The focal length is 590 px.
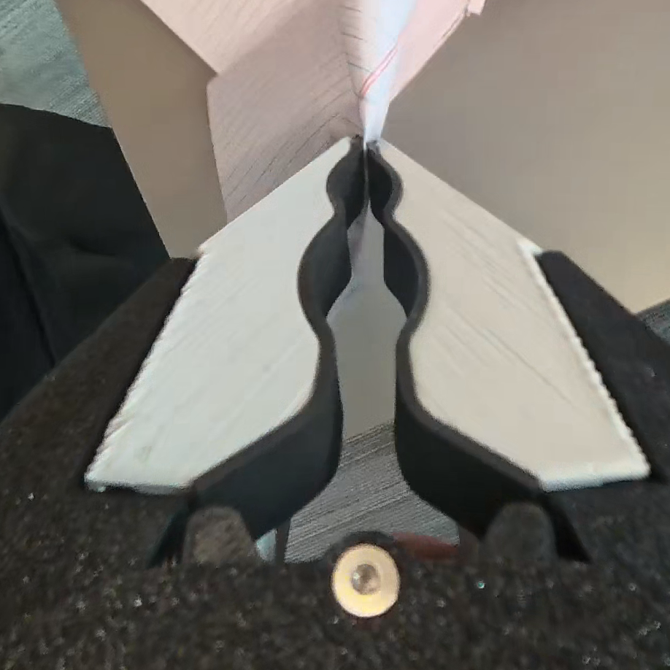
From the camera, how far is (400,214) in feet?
0.338

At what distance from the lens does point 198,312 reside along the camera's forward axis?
8.8cm

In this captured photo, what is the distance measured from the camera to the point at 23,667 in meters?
0.055

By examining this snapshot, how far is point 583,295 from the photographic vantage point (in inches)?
3.45

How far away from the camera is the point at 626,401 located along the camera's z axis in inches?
2.92

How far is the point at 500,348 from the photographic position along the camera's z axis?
81 millimetres

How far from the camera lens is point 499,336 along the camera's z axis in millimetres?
83

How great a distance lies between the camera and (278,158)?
235 millimetres

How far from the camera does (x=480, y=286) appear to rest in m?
0.090
